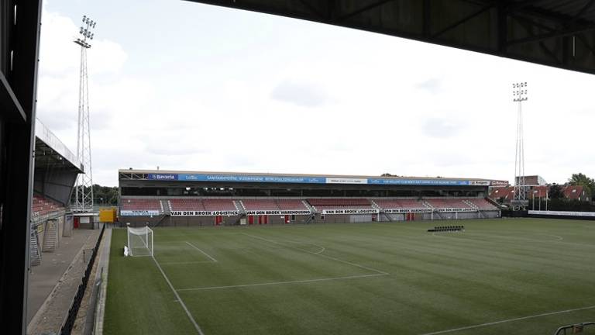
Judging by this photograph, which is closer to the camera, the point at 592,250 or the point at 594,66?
the point at 594,66

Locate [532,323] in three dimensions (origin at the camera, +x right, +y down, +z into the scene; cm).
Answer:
(821, 545, 1480)

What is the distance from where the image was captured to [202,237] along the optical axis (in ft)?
146

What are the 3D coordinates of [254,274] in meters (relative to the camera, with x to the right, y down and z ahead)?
(-2.37, 5.90, 23.31)

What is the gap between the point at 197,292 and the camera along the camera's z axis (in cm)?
1917

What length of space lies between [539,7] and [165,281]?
1945cm

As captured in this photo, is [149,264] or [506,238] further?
[506,238]

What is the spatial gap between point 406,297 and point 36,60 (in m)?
16.8

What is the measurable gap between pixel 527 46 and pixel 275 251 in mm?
24509

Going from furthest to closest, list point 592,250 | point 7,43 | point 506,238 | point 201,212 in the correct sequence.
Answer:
point 201,212 > point 506,238 > point 592,250 > point 7,43

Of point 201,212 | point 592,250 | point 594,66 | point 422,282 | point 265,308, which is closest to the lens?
point 594,66

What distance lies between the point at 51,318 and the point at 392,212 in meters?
68.4

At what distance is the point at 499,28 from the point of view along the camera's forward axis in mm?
11586

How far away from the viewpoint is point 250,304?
17.1 metres

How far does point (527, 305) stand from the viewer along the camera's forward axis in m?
17.2

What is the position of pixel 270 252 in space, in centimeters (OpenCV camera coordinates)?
(-206, 653, 3262)

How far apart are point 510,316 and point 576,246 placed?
27.5 metres

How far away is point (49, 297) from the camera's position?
18.7m

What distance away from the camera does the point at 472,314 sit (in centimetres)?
1577

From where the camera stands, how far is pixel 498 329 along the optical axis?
46.4ft

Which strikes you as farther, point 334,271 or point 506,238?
point 506,238

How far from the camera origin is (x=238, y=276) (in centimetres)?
2286

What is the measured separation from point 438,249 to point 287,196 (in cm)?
4483
